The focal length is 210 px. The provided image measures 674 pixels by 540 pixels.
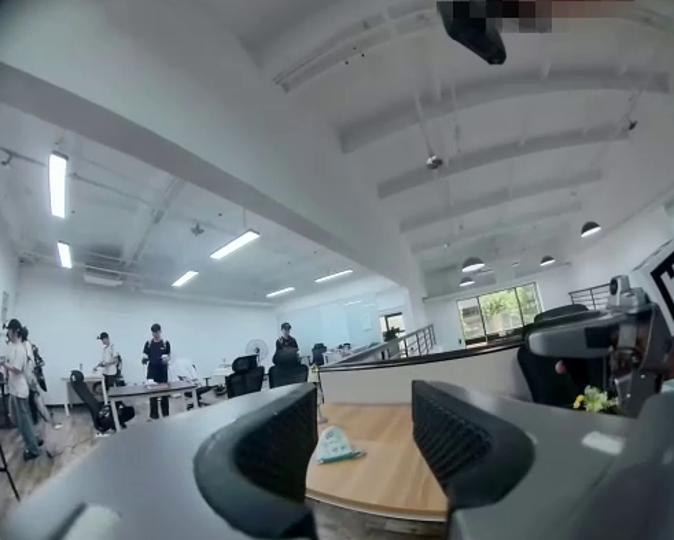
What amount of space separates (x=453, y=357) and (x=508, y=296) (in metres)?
5.84

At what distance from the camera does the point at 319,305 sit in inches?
255.85

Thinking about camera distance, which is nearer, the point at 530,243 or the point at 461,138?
the point at 461,138

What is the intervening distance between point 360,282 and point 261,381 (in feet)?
14.47

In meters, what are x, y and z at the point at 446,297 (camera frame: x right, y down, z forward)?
(3.365, 0.826, 5.757)

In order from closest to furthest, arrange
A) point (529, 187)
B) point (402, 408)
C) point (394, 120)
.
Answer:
point (402, 408)
point (394, 120)
point (529, 187)

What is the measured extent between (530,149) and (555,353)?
4460mm

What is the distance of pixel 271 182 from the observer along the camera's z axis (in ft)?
4.50

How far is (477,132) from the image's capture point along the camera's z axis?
8.045 ft

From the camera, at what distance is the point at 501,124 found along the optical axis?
2.22 meters

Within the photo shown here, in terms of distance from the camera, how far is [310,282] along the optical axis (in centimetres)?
675.4

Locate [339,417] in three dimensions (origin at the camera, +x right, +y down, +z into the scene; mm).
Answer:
(-6, 864, 1056)

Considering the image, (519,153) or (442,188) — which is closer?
(519,153)

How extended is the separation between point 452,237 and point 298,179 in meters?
5.20

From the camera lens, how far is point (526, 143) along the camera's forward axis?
244.5cm

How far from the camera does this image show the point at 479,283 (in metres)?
5.32

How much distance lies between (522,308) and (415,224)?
162.15 inches

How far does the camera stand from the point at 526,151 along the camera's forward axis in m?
2.46

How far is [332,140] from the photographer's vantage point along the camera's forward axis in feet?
8.08

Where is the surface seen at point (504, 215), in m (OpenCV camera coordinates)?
(4.361, -1.556, 4.359)

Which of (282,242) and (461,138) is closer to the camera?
(461,138)

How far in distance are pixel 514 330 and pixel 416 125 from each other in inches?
232.12

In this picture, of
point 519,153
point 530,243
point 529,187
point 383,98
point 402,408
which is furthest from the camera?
point 530,243
